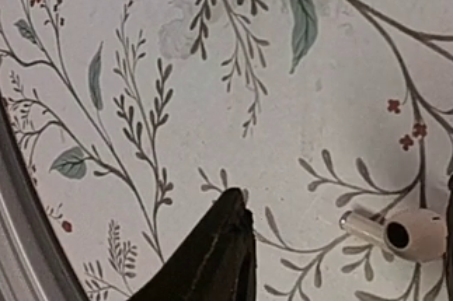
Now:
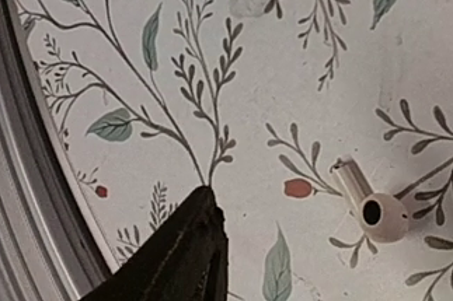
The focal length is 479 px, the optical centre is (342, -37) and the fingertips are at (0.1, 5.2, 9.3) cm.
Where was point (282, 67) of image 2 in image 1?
[209, 111]
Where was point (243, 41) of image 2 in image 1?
[173, 83]
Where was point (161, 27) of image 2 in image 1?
[104, 66]
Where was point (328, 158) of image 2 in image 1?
[257, 206]
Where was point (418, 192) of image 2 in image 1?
[345, 246]
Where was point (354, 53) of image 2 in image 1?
[274, 99]
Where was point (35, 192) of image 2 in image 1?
[15, 223]
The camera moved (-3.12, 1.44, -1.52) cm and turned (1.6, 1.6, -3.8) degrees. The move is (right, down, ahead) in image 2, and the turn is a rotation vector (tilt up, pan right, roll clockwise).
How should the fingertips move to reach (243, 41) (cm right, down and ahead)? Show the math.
In image 1: (173, 83)
Lens distortion: too large to triangulate
Depth by eye ~ 17.3 cm
Right of the camera = (x - centre x) * depth / focal length = (243 - 342) * 17.3 / 479 = -3.6 cm
Down from the camera = (y - centre y) * depth / focal length = (41 - (-37)) * 17.3 / 479 = 2.8 cm
From the fingertips = (right, down, depth) - fingertips = (-3.6, 2.8, 17.3) - (0.1, 5.2, 9.3) = (-3.7, -2.4, 8.0) cm
Between the fingers? no
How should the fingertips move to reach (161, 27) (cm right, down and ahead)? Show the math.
In image 1: (104, 66)
Lens distortion: too large to triangulate
Depth by eye ~ 19.1 cm
Right of the camera ~ -7.6 cm
Down from the camera ~ 2.7 cm
From the fingertips = (right, down, depth) - fingertips = (-7.6, 2.7, 19.1) - (0.1, 5.2, 9.3) = (-7.7, -2.5, 9.8) cm
Between the fingers? no
